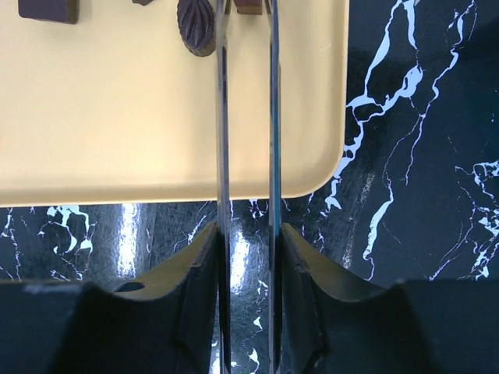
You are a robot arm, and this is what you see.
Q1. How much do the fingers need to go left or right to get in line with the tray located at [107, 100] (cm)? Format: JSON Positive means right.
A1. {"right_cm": -9.3}

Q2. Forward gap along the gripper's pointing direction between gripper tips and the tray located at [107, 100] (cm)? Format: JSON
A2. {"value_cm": 9.2}

